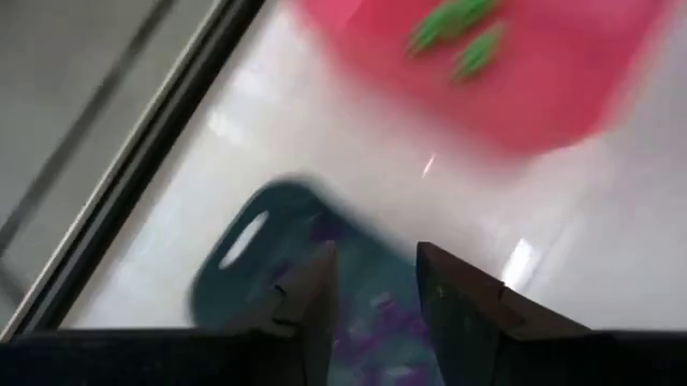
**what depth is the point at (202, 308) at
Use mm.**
183

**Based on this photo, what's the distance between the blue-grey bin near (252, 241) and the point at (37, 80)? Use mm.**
1726

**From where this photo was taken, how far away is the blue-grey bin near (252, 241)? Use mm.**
209

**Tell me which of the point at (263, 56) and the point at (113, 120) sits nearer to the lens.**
point at (263, 56)

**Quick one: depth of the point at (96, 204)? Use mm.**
258

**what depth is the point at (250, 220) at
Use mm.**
195

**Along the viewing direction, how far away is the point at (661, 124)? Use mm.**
209

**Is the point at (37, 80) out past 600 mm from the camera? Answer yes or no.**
Yes

